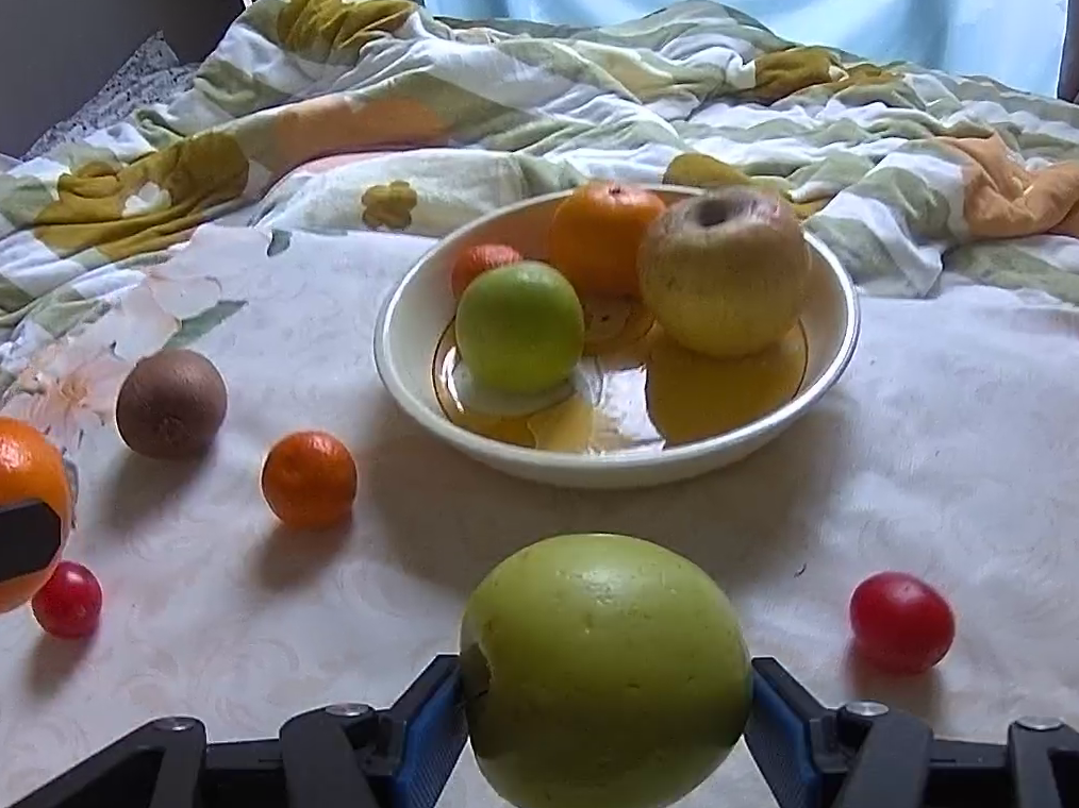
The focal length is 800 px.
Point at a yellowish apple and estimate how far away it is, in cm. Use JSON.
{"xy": [721, 272], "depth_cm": 28.5}
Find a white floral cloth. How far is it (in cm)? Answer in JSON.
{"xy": [1015, 468], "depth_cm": 28.1}
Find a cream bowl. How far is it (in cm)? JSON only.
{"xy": [419, 316], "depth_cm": 34.1}
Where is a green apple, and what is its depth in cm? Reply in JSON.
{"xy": [607, 690], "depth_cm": 10.9}
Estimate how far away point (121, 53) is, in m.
1.165
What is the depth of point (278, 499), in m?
0.274
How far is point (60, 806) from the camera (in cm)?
6.5
